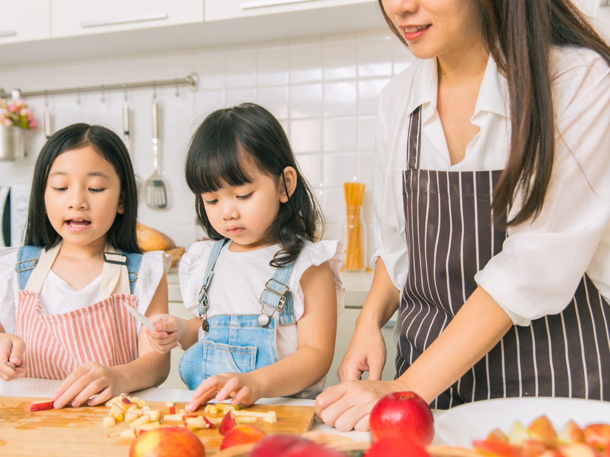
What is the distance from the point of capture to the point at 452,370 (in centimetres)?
63

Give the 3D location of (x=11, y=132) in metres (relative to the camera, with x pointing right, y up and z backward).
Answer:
(-1.24, 0.41, -2.14)

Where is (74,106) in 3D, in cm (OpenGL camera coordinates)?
(-101, 53, -222)

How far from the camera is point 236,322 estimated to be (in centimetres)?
99

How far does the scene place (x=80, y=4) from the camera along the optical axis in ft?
6.01

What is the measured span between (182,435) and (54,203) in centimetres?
71

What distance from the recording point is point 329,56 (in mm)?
1982

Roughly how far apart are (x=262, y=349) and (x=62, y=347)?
41 centimetres

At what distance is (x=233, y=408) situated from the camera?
0.65 metres

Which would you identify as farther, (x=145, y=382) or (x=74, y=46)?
(x=74, y=46)

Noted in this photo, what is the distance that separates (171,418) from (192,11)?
4.91ft

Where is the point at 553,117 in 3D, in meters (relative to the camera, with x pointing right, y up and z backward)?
(0.30, 0.13, -0.62)

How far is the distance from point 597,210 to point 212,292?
2.34ft

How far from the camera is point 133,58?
2.15 metres

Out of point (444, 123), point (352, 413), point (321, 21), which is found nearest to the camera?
point (352, 413)

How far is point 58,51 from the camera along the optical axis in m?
2.07

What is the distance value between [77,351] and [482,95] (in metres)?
0.87

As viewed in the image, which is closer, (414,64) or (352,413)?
(352,413)

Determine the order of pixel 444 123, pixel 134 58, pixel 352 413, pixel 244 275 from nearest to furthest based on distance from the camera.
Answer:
pixel 352 413 → pixel 444 123 → pixel 244 275 → pixel 134 58

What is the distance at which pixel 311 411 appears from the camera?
0.66m

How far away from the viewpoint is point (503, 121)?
752 millimetres

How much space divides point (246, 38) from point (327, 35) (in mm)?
313

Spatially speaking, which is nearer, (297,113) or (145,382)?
(145,382)
